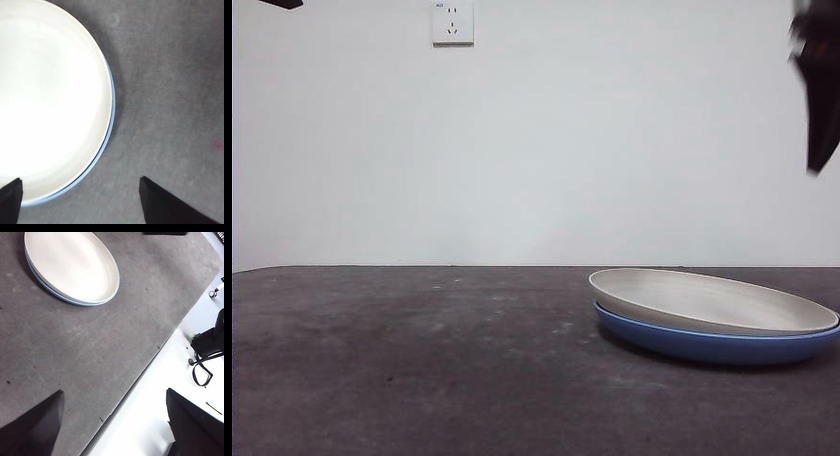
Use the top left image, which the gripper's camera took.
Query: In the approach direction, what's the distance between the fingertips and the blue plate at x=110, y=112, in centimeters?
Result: 11.9
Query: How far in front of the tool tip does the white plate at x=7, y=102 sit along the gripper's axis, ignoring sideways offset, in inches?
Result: 6.1
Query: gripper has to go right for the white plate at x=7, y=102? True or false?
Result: False
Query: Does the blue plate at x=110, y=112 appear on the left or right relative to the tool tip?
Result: right
